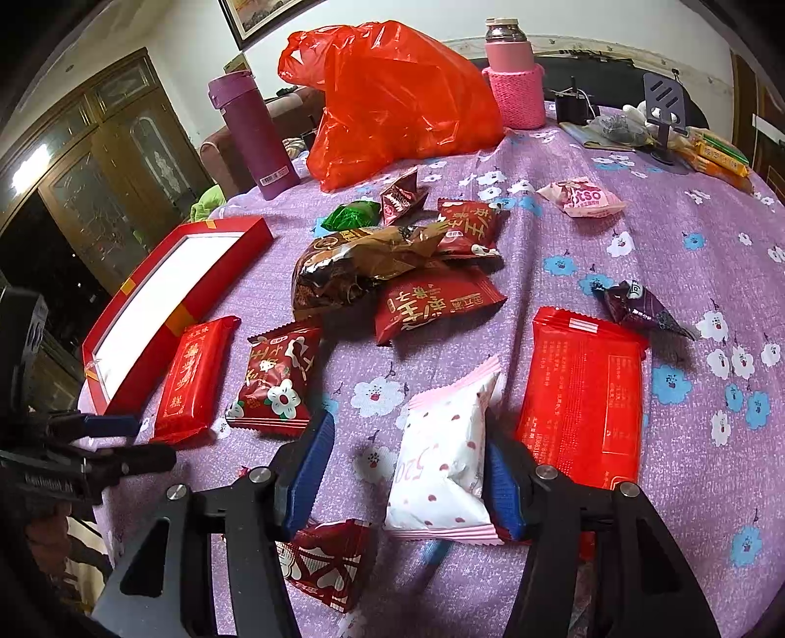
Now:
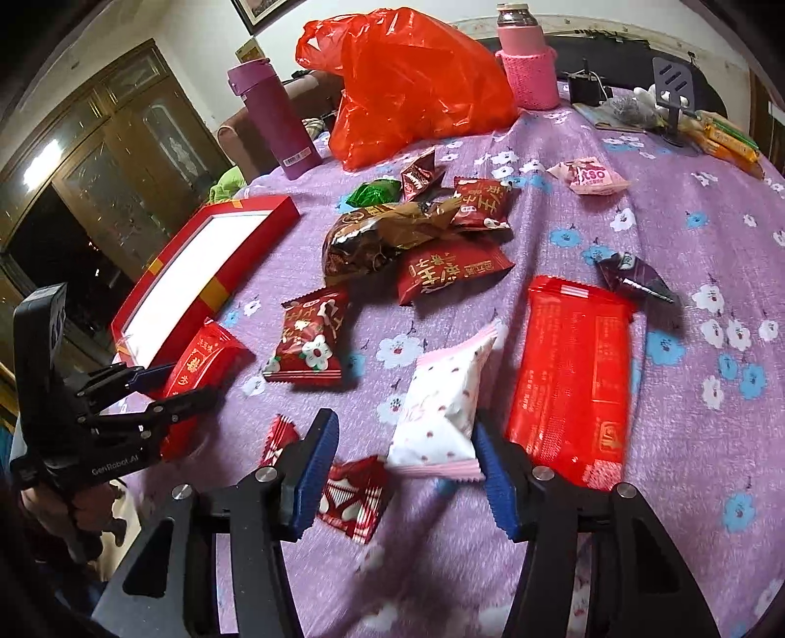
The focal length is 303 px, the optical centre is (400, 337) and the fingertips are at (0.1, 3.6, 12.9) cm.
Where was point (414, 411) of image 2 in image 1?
[411, 468]
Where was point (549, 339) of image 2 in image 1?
[556, 382]
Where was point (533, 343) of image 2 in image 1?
[537, 386]
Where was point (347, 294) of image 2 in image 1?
[320, 329]
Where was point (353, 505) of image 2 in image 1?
[328, 573]
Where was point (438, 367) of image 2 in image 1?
[434, 413]
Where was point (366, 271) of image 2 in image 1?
[340, 304]
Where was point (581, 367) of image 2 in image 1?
[590, 414]
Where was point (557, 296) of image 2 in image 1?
[565, 330]
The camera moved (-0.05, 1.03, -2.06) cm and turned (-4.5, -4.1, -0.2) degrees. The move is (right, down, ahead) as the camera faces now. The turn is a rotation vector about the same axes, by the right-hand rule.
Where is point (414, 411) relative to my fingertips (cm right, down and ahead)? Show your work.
Same point in image 1: (411, 468)
Lens distortion: too large to triangulate
Estimated depth ≈ 11.9 cm
Right of the camera = (x - centre x) · depth / focal length = (414 - 400) · 11.9 / 303 = 0.5 cm
Down from the camera = (y - centre y) · depth / focal length = (411 - 337) · 11.9 / 303 = 2.9 cm
Offset = (right, down, depth) - fingertips = (0.5, 2.9, 11.9) - (0.1, 3.6, 12.9) = (0.4, -0.7, -1.0) cm
Would closing now pinch that exact spot? yes
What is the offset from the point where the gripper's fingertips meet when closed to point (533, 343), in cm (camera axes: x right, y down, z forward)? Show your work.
Same point in image 1: (537, 386)
Lens distortion: too large to triangulate
Estimated depth ≈ 13.4 cm
Right of the camera ≈ 6.3 cm
Down from the camera ≈ 0.3 cm
Offset = (right, down, depth) - fingertips = (6.3, 0.3, 13.4) - (0.1, 3.6, 12.9) = (6.2, -3.3, 0.5) cm
Would closing now pinch that exact spot? no
